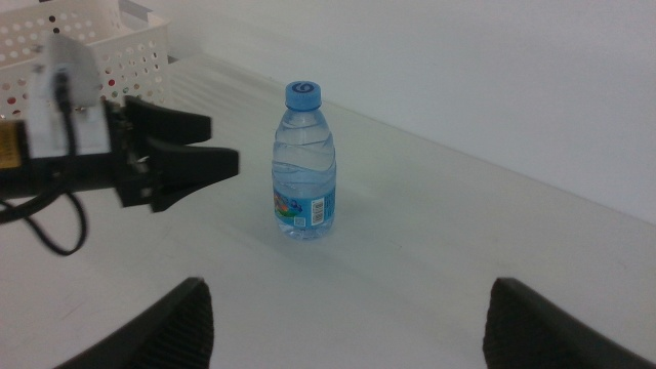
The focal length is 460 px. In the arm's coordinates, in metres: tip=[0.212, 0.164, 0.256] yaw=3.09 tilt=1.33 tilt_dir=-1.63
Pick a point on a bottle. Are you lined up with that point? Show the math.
Bottle: at (303, 163)
Spot straight below the gripper: below the picture
Offset right in the picture: about -0.025 m
Offset up in the picture: about 0.287 m
Picture right, in the arm's axes = (cos(yaw), sin(yaw)) = (cos(3.09), sin(3.09)) = (-0.999, 0.052)
Picture up, in the arm's axes = (-sin(yaw), cos(yaw)) = (-0.052, -0.999)
Move = offset right * picture right + offset up * picture up = -0.025 * (-0.999, 0.052) + 0.287 * (-0.052, -0.999) = (0.010, -0.288) m
New position = tip + move = (0.212, 0.164) + (0.010, -0.288) = (0.222, -0.124) m
Distance to move = sqrt(0.010^2 + (-0.288)^2) = 0.288 m
Lined up (within 0.02 m)? 0.288 >= 0.02, so no
